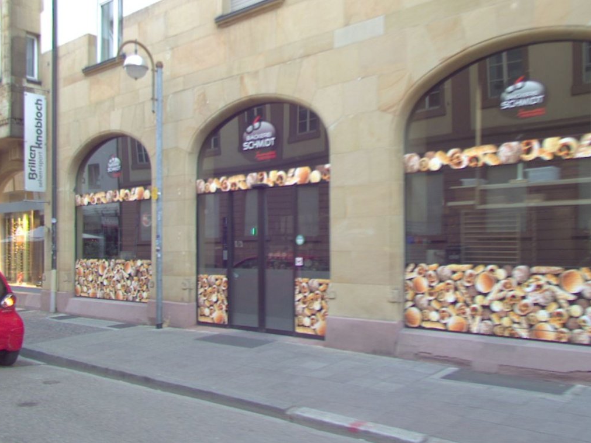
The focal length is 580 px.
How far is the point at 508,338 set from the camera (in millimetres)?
6697

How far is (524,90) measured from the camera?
6.75 metres

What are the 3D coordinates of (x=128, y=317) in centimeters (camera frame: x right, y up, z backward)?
(-321, -179, -1104)

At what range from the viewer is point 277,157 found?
30.4ft

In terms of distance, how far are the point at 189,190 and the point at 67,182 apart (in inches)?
163

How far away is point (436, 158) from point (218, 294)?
4346 millimetres

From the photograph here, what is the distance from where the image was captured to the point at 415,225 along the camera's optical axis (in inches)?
312

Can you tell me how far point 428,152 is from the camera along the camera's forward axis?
24.2 feet

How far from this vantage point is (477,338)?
694 centimetres

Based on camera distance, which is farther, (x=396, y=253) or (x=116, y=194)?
(x=116, y=194)

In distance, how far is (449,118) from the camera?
1073 centimetres

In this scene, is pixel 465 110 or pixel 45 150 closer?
pixel 465 110

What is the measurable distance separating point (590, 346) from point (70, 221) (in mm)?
10464

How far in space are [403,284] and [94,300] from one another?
24.1ft

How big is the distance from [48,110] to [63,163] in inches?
56.6

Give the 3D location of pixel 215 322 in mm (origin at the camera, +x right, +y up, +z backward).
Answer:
(-1355, -1658, -9814)

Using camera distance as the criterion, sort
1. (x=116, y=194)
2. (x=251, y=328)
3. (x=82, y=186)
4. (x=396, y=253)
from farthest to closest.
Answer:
(x=82, y=186), (x=116, y=194), (x=251, y=328), (x=396, y=253)

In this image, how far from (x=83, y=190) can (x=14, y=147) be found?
212 centimetres

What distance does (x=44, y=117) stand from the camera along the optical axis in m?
13.2

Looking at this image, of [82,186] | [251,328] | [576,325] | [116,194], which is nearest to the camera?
[576,325]

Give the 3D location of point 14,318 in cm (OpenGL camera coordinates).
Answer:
(-388, -130, -788)

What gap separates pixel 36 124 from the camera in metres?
13.0

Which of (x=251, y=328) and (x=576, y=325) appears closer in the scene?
(x=576, y=325)
